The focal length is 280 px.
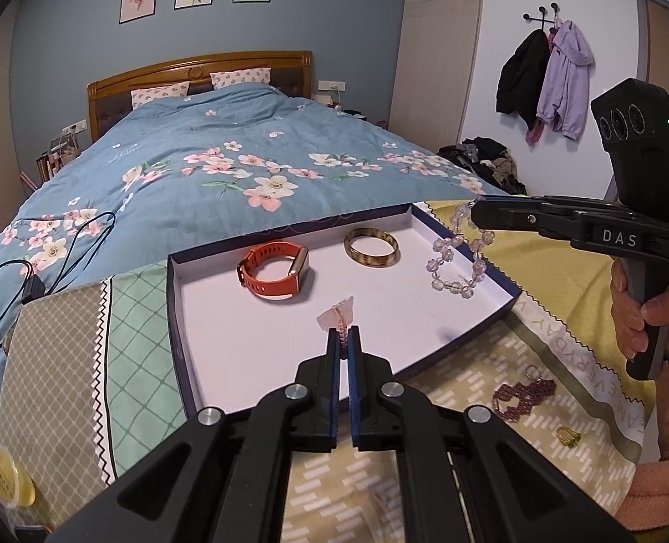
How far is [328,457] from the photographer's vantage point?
14.8cm

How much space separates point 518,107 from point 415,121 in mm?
1127

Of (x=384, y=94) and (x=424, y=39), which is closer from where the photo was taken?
(x=424, y=39)

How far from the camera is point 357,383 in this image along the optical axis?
0.278 ft

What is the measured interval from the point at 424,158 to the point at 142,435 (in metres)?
1.046

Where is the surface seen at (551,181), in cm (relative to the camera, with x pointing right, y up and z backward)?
(129.9, 53.0, -123.9)

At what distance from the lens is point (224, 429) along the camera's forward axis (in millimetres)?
66

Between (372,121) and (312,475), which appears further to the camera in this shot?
(372,121)

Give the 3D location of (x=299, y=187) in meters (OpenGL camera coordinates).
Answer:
(-0.076, 0.182, -0.583)

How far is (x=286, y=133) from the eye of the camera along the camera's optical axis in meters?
1.035

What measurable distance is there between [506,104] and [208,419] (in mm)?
1924

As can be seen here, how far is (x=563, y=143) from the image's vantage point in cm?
107.3

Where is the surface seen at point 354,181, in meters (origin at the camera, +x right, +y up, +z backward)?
(0.048, 0.222, -0.665)

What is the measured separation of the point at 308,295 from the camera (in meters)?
0.254

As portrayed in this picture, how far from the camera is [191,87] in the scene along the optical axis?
147.2 centimetres

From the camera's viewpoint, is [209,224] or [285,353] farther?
[209,224]

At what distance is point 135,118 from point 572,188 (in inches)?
104.61

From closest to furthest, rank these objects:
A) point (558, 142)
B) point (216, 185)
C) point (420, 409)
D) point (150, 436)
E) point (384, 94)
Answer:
point (420, 409) < point (150, 436) < point (216, 185) < point (558, 142) < point (384, 94)

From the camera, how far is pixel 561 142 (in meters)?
1.081

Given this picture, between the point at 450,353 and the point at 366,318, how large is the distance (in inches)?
3.09

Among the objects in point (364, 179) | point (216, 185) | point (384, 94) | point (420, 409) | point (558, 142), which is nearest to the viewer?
point (420, 409)

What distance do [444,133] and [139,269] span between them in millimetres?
2265

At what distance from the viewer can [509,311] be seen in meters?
0.254
